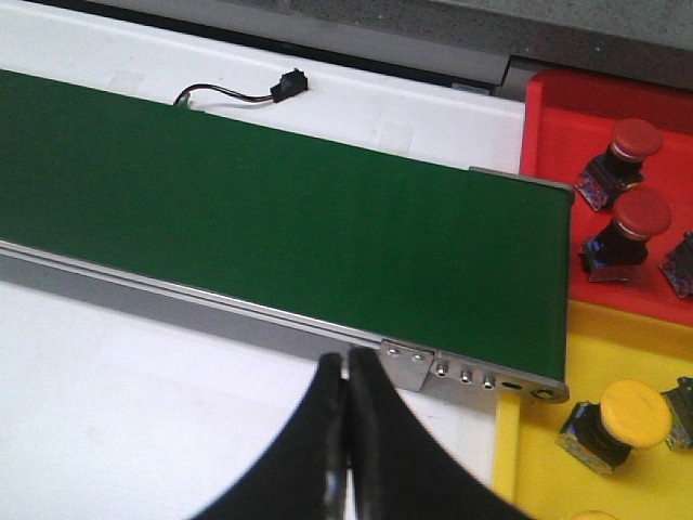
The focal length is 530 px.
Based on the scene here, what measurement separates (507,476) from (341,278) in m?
0.16

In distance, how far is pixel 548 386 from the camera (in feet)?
1.03

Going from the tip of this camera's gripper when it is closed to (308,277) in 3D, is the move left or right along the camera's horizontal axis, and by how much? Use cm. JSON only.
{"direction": "left", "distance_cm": 2.6}

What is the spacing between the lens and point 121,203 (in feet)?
1.23

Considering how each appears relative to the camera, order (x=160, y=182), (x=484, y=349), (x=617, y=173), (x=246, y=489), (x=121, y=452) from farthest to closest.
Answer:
1. (x=617, y=173)
2. (x=160, y=182)
3. (x=121, y=452)
4. (x=484, y=349)
5. (x=246, y=489)

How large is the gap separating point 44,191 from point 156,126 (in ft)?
0.30

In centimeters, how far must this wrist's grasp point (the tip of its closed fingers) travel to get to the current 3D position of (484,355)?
22.3

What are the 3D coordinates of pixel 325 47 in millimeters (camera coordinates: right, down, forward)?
(-18, -213, 570)

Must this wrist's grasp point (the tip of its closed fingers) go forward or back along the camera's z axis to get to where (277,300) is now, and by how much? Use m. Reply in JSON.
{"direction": "forward", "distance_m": 0.220}

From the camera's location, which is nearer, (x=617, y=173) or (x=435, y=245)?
(x=435, y=245)

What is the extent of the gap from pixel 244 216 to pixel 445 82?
0.996ft

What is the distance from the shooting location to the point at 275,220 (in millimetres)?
370

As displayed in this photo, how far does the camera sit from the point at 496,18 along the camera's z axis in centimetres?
47.2

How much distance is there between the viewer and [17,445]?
0.35m

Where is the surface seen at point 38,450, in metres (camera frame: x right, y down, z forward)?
(-0.198, 0.132, 0.351)

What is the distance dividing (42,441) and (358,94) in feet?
1.33

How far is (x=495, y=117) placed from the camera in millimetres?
534

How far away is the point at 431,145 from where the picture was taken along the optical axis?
512mm

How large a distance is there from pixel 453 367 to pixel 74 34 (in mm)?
538

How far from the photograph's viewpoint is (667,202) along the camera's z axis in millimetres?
477

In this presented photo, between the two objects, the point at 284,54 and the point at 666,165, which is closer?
the point at 666,165

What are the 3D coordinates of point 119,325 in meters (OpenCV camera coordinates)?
(-0.167, 0.058, 0.401)

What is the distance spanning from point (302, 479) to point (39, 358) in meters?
0.39

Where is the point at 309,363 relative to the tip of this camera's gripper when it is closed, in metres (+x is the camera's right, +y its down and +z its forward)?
(-0.027, 0.052, 0.272)

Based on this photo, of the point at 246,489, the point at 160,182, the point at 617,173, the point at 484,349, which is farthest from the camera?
the point at 617,173

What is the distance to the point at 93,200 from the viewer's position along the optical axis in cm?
37.4
